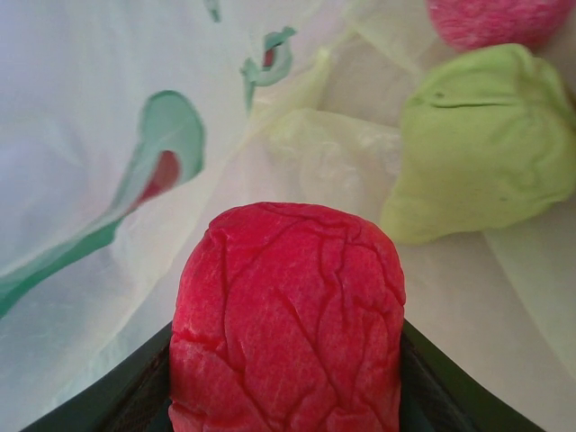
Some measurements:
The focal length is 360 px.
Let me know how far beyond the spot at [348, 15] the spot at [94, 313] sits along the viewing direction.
9.2 centimetres
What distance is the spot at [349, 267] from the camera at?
7.7 centimetres
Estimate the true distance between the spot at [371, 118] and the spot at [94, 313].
31.0 centimetres
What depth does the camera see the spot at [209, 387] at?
6.9 centimetres
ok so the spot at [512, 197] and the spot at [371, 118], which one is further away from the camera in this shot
the spot at [371, 118]
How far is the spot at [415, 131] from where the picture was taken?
13.4 centimetres
